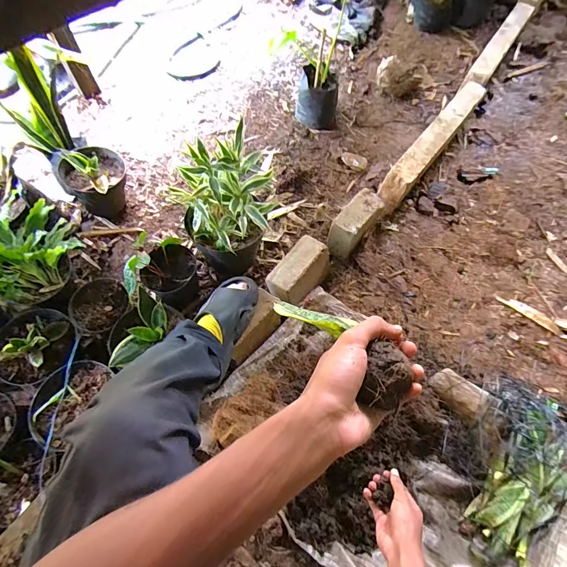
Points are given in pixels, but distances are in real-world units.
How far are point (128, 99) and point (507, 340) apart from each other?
161.3cm

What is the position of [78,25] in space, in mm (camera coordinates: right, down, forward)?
(-870, -1094, 1499)

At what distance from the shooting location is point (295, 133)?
1.357 m

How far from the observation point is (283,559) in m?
0.736

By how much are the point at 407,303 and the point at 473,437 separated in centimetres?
38.2

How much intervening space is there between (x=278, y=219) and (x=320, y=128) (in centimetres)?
46.6

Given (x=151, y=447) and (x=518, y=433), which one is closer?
(x=151, y=447)

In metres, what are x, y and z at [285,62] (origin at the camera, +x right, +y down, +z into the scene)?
(0.007, -0.964, 1.537)

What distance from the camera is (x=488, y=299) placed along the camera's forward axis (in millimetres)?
1085

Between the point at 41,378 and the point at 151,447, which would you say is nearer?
the point at 151,447

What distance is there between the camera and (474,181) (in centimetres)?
128.5

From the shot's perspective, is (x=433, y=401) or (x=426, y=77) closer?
(x=433, y=401)

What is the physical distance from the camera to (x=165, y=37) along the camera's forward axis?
160.6 centimetres

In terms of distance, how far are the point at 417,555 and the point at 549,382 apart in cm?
71.0

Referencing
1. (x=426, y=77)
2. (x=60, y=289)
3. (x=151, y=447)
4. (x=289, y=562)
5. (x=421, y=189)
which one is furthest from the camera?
(x=426, y=77)

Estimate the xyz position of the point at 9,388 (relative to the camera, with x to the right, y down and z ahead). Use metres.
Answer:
(-0.672, 0.258, 0.865)

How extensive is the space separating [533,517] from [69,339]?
1.126 meters

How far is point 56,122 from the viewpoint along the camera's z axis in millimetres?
1019

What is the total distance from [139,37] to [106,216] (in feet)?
3.333

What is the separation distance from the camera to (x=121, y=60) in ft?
4.966

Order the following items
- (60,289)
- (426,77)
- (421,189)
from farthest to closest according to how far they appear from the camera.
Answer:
(426,77) → (421,189) → (60,289)

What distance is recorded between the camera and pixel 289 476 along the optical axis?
25.5 cm

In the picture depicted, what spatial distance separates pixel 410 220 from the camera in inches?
47.03
